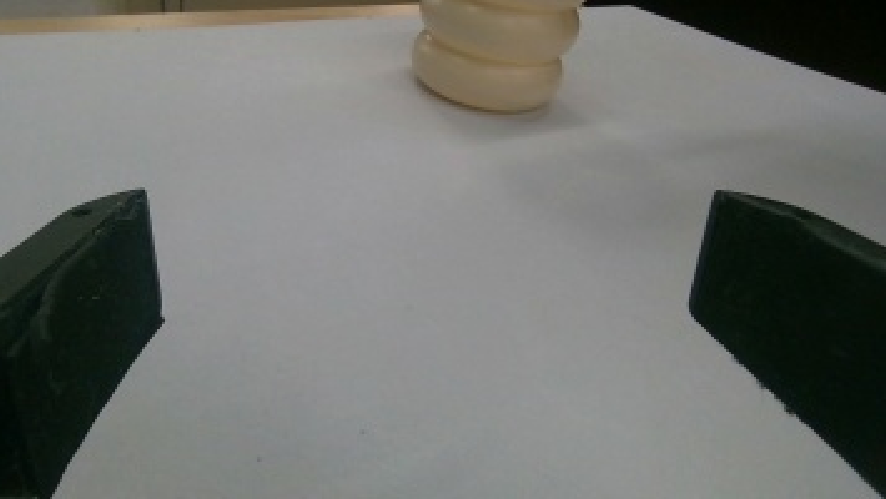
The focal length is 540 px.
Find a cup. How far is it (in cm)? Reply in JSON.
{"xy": [500, 18], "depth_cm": 31.7}
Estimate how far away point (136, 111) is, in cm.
29.4
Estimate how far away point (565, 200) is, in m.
0.275
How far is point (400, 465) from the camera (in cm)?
14.8
